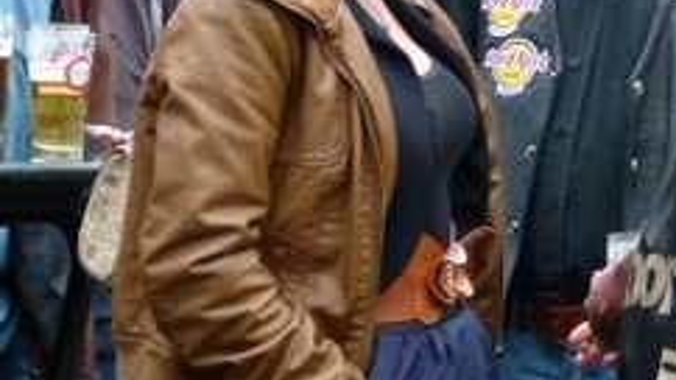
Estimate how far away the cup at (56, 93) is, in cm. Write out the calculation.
Endpoints: (60, 24), (60, 163)
Actual size ~ 15.3 cm
Size in the image = 163 - 24 = 139 px
Focal length ~ 6410 px
Distance = focal length * actual size / size in the image = 6410 * 15.3 / 139 = 705.6 cm
